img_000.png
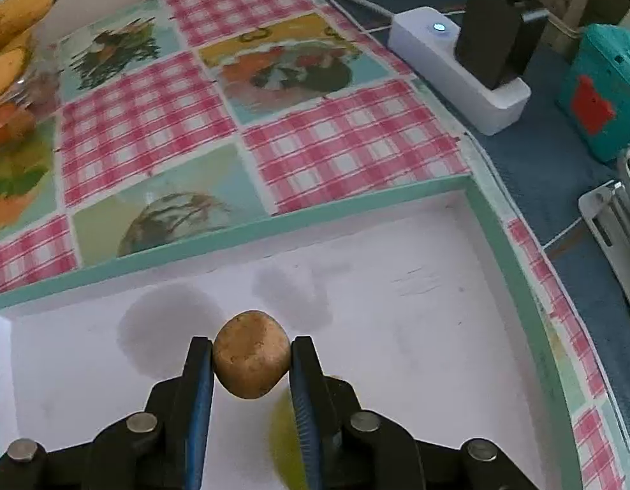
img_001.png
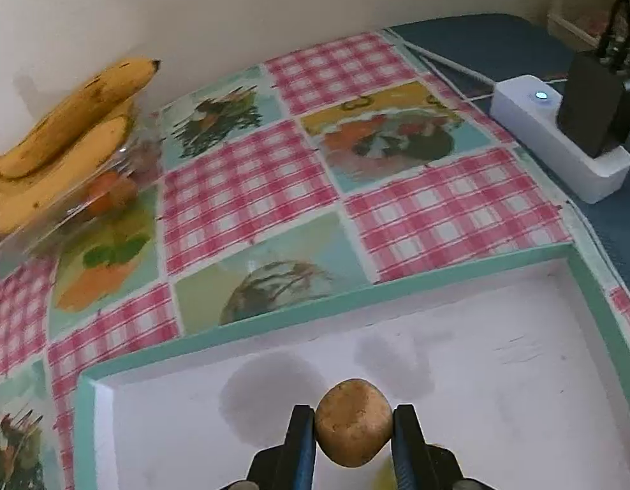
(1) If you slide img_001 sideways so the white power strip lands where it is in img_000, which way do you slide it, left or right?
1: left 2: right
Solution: 1: left
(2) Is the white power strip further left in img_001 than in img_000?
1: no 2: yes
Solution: 1: no
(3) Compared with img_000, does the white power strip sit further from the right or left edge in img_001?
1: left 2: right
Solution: 1: left
